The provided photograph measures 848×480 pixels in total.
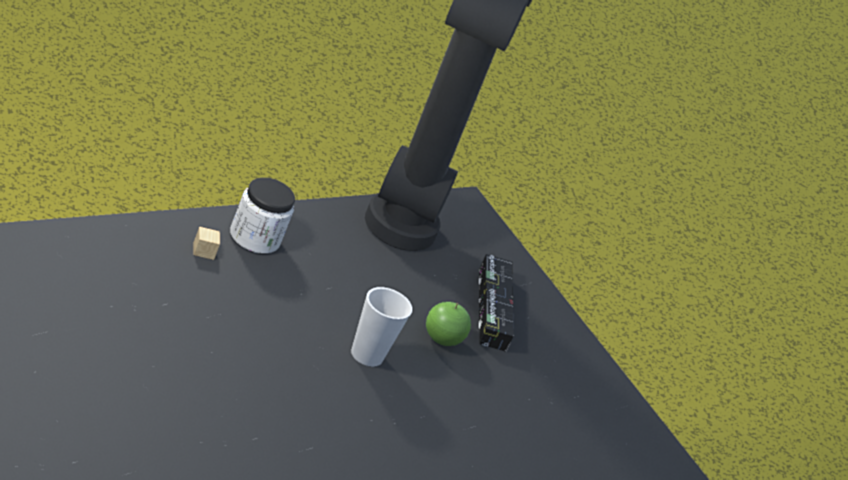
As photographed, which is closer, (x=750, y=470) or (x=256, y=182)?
(x=256, y=182)

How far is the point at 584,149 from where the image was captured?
736.6 cm

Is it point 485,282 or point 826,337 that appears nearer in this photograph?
point 485,282

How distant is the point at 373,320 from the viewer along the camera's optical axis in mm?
4737

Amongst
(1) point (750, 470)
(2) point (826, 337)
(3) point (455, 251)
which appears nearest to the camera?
(3) point (455, 251)

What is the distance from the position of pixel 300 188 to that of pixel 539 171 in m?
0.672

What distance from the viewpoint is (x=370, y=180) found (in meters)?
6.949

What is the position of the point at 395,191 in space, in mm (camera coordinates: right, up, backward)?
(-47, 79, -5030)

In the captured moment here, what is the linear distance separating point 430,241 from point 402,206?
8.1 centimetres

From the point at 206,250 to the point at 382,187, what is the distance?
34.1cm

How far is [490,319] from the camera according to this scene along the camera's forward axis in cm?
494.0

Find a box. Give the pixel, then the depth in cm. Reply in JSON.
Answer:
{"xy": [496, 303], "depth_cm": 498.1}

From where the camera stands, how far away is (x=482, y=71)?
15.843 ft

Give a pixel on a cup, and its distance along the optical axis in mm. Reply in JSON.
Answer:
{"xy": [379, 325], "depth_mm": 4737}

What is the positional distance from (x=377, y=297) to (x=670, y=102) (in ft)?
9.872

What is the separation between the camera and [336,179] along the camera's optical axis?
271.86 inches

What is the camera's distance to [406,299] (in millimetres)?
4776

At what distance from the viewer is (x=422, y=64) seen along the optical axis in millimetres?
7421

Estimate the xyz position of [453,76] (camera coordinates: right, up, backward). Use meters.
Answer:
(0.046, 0.256, -4.835)
